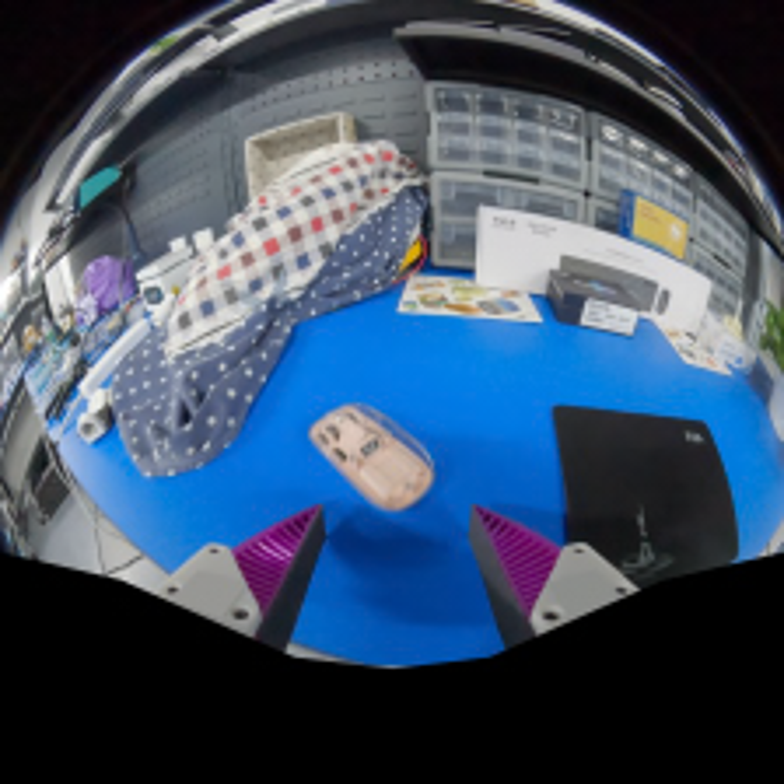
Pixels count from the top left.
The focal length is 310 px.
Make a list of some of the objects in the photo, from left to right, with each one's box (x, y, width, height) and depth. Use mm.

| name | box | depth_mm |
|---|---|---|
| blue polka dot cloth | [112, 186, 315, 290] | 260 |
| checkered cloth | [164, 140, 260, 217] | 344 |
| beige computer mouse | [308, 406, 126, 105] | 227 |
| clear plastic drawer cabinet | [430, 172, 154, 98] | 451 |
| white cardboard box | [476, 206, 234, 126] | 432 |
| small black box | [546, 270, 94, 66] | 372 |
| clear plastic drawer cabinet | [588, 196, 32, 38] | 383 |

